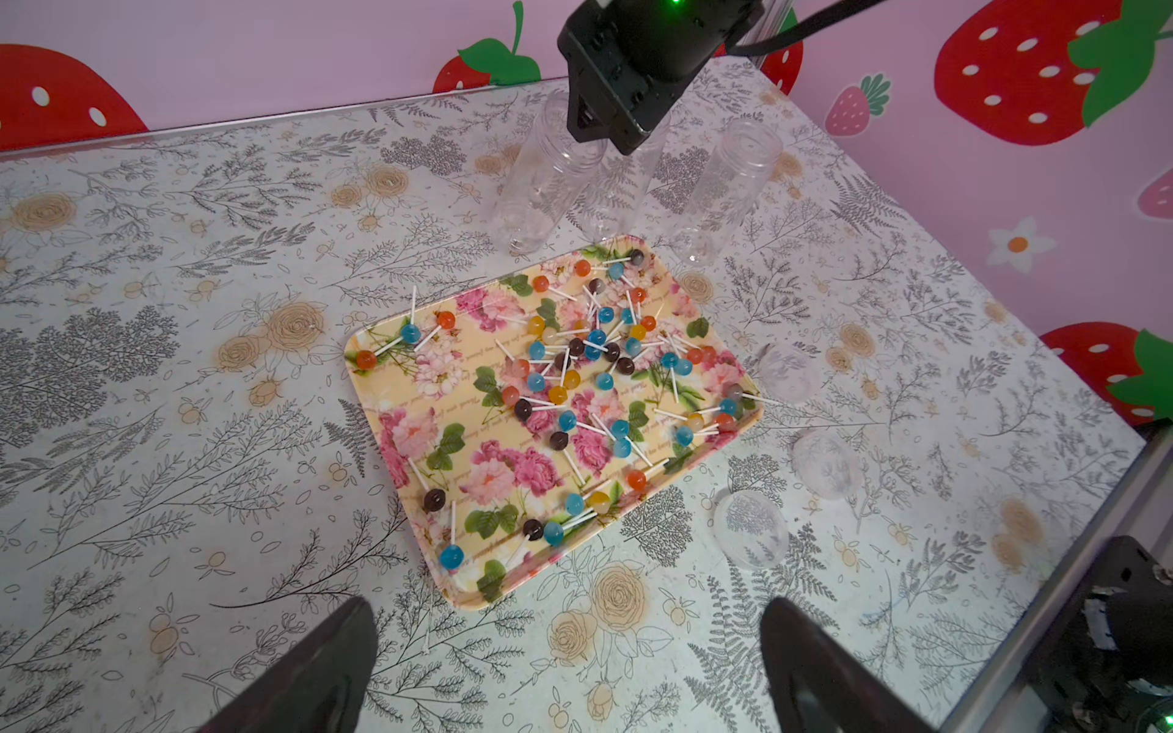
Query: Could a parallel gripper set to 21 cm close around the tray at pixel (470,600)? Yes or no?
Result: no
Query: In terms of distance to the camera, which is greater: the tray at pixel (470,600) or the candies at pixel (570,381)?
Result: the candies
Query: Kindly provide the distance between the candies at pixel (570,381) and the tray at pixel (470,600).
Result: 6.3 in
